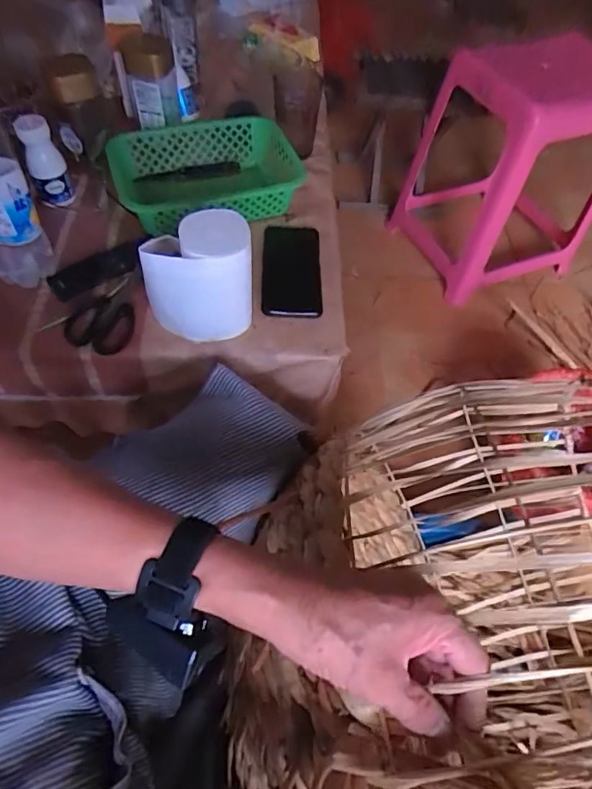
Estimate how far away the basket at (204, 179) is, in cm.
73.1
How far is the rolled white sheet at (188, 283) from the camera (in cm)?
56.2
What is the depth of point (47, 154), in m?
0.661
